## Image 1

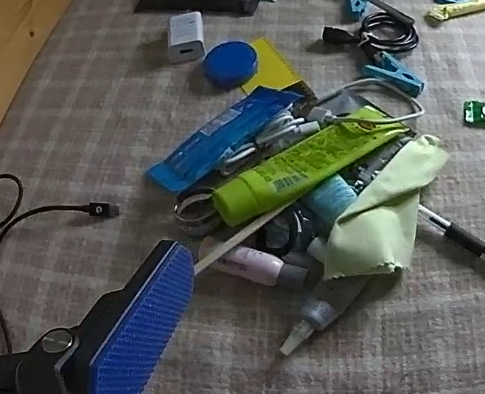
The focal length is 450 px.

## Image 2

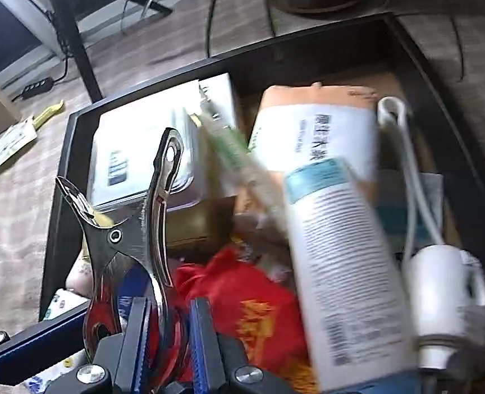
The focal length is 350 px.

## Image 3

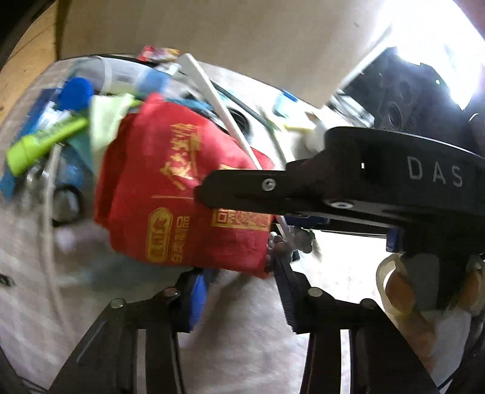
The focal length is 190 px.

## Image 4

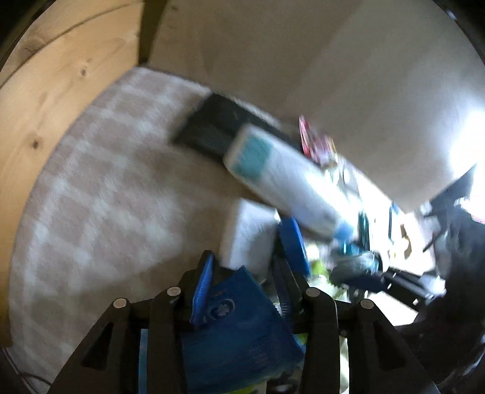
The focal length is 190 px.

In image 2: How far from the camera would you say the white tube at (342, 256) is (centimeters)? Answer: Approx. 15.0 cm.
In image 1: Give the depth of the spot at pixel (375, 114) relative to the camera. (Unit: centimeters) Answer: Approx. 34.0 cm.
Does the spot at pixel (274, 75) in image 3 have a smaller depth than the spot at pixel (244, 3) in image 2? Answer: Yes.
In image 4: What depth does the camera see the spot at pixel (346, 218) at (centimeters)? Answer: Approx. 15.4 cm.
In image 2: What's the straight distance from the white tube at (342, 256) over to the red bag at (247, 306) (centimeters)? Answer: Approx. 4.8 cm.
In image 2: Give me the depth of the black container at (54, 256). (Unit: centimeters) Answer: Approx. 23.6 cm.
